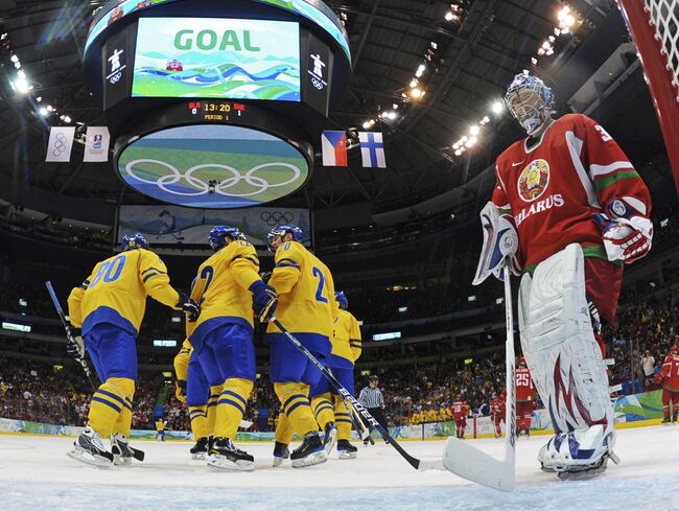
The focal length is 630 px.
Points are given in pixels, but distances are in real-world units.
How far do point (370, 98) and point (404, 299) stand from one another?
40.1 ft

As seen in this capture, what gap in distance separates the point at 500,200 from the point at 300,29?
9425mm

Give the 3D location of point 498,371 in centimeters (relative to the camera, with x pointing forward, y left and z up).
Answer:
(2244, -568, -414)

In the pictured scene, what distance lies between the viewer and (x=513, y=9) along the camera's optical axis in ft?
56.0

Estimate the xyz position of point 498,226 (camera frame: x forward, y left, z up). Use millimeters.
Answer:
(2912, -738, 135)

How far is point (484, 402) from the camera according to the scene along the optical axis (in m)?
17.1

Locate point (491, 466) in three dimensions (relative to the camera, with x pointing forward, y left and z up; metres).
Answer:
(1.90, -0.46, -0.64)

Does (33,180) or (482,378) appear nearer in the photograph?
(482,378)

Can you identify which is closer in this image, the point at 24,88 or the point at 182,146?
the point at 182,146

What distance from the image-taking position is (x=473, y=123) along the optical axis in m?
21.8

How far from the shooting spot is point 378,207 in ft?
98.8

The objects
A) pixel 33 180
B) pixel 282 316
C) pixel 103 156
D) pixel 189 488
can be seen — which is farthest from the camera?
pixel 33 180

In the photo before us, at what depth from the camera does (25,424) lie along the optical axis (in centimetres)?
1435

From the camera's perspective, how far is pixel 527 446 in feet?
18.2

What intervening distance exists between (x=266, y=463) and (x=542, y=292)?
9.77 feet

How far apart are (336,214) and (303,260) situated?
81.8 ft

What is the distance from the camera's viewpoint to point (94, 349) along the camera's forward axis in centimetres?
439

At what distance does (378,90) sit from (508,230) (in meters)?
19.6

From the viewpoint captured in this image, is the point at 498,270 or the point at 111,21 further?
the point at 111,21

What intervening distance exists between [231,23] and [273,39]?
0.90 m

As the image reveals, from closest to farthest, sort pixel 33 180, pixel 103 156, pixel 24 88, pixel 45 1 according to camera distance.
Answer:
pixel 103 156 < pixel 45 1 < pixel 24 88 < pixel 33 180

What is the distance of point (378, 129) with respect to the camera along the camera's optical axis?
23.9 m

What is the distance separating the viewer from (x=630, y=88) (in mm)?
17188
